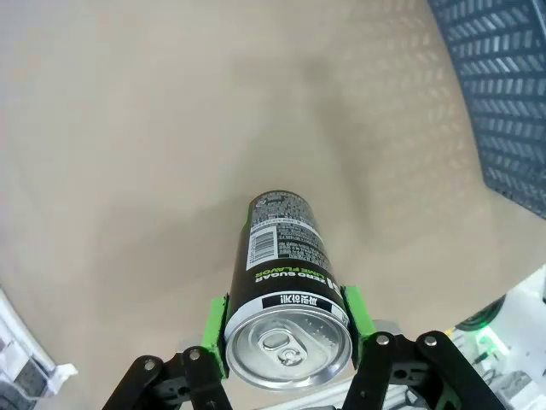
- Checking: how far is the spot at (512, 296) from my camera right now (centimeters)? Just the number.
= 47.1
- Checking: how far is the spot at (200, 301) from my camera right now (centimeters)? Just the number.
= 28.4
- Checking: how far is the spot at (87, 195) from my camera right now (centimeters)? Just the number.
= 24.0
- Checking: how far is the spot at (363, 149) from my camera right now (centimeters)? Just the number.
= 25.2
